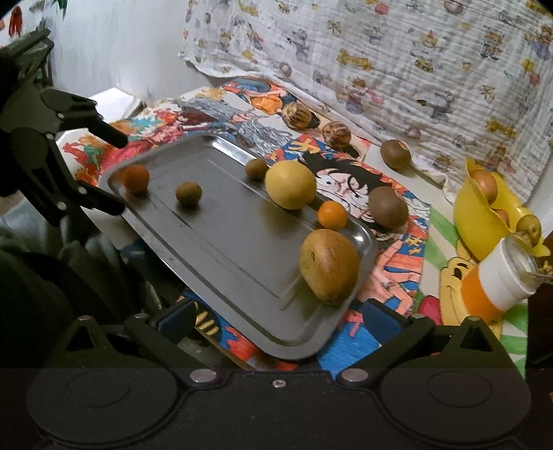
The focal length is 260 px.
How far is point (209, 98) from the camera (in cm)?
45.3
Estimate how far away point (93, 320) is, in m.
0.071
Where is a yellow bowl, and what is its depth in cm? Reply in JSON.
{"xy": [480, 228], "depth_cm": 30.0}
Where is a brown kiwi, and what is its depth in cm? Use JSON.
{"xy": [389, 210], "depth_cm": 31.0}
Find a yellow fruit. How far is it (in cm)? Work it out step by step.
Location: (290, 185)
Opposite edges: (272, 166), (309, 203)
Span in the image = sqrt((309 - 272)^2 + (203 - 166)^2) = 52 px
Real span ≈ 6.2 cm
Distance from the camera = focal length * real span / span in the image = 260 * 6.2 / 52 = 31.0 cm
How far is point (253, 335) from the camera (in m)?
0.186
